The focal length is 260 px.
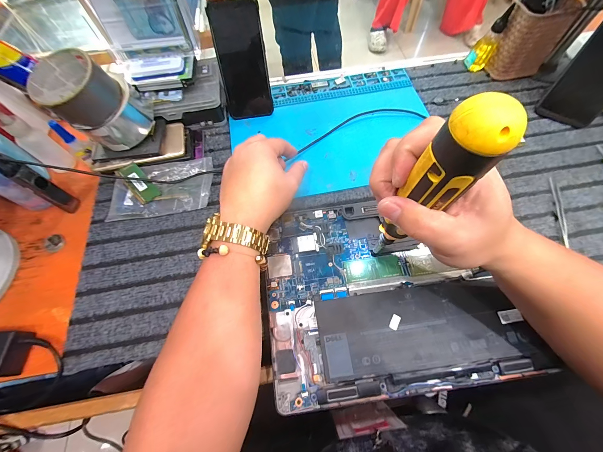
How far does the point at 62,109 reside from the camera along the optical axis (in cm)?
31.3

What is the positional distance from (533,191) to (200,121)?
537 mm

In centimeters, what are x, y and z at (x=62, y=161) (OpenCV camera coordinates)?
(-39.5, -10.7, 42.9)

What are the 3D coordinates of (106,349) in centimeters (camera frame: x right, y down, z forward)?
(-23.3, 14.7, 31.0)

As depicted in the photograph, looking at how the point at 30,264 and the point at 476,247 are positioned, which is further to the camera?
the point at 30,264

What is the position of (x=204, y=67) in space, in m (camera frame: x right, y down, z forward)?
(-0.161, -0.262, 0.429)

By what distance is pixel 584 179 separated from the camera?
0.394 meters

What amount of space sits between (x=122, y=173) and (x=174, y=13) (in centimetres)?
23.5

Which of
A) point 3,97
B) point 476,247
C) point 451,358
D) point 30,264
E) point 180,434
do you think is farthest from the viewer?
point 3,97

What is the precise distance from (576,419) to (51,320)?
77.1 cm

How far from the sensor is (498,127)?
4.77 inches

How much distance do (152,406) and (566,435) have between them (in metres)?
0.592

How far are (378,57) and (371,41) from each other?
0.130m

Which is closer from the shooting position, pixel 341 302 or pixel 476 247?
pixel 476 247

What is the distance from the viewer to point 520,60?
0.463 meters

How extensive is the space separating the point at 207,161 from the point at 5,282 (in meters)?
0.317

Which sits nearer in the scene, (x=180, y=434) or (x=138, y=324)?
(x=180, y=434)

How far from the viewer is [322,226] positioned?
35.3 cm

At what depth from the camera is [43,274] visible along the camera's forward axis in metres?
0.357

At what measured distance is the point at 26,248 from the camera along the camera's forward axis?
377 millimetres

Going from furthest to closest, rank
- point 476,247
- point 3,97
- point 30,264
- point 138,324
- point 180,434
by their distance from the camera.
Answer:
point 3,97
point 30,264
point 138,324
point 180,434
point 476,247

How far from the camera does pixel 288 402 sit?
27.4 centimetres

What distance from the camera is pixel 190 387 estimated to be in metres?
0.226
